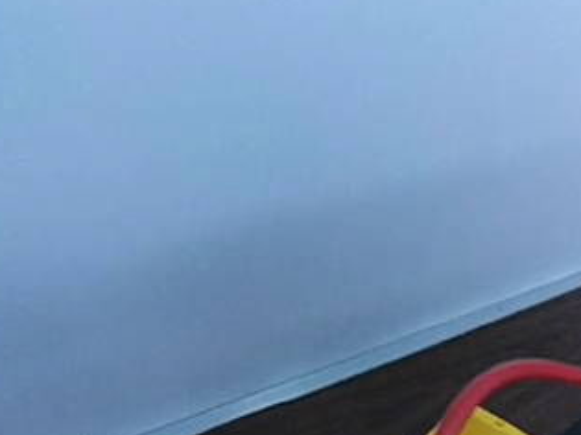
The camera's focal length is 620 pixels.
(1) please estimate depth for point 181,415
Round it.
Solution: 53 centimeters
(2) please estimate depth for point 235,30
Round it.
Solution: 40 centimeters
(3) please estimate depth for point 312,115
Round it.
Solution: 45 centimeters
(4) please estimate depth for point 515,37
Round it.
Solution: 49 centimeters
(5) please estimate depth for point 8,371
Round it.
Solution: 44 centimeters
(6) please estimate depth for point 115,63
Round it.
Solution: 37 centimeters
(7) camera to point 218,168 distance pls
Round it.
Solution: 44 centimeters
